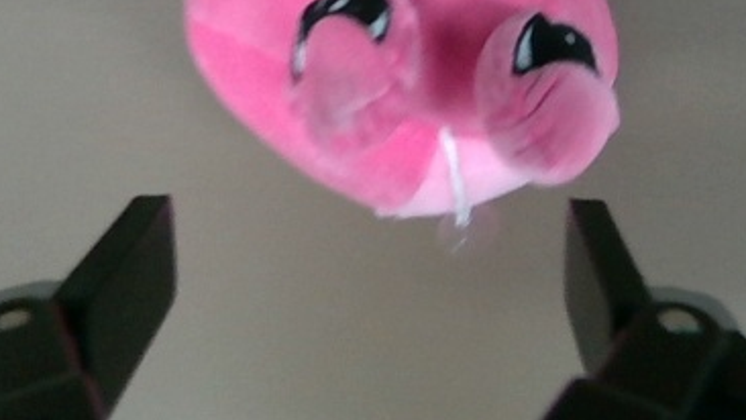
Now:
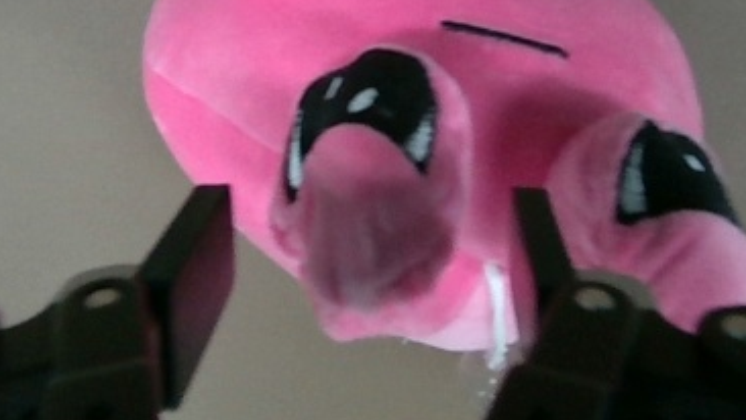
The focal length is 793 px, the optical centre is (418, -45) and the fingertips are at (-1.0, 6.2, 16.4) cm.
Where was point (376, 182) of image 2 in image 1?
[348, 49]
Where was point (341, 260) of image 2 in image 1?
[328, 99]
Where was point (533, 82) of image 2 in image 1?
out of view
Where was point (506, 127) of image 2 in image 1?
[446, 29]
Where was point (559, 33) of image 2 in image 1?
out of view
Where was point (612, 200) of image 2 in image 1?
[510, 63]
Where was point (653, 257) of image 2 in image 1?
[534, 95]
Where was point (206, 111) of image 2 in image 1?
[235, 43]
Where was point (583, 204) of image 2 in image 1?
[494, 69]
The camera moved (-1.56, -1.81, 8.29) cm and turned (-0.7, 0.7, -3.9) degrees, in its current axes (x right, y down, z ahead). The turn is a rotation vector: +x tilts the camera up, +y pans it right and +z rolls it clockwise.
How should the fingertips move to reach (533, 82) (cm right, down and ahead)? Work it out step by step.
Same point in image 1: out of view, so can't triangulate
Estimated depth ~ 20.4 cm
Right of the camera = (x - centre x) * depth / focal length = (533 - 418) * 20.4 / 793 = 3.0 cm
Down from the camera = (y - centre y) * depth / focal length = (82 - (-45)) * 20.4 / 793 = 3.3 cm
Offset = (right, down, depth) - fingertips = (3.0, 3.3, 20.4) - (-1.0, 6.2, 16.4) = (4.0, -2.9, 4.0) cm
Would closing now pinch that exact spot? no
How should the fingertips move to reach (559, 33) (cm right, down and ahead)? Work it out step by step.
Same point in image 1: out of view, so can't triangulate
Estimated depth ~ 21.3 cm
Right of the camera = (x - centre x) * depth / focal length = (559 - 418) * 21.3 / 793 = 3.8 cm
Down from the camera = (y - centre y) * depth / focal length = (33 - (-45)) * 21.3 / 793 = 2.1 cm
Offset = (right, down, depth) - fingertips = (3.8, 2.1, 21.3) - (-1.0, 6.2, 16.4) = (4.8, -4.1, 4.9) cm
Would closing now pinch that exact spot? no
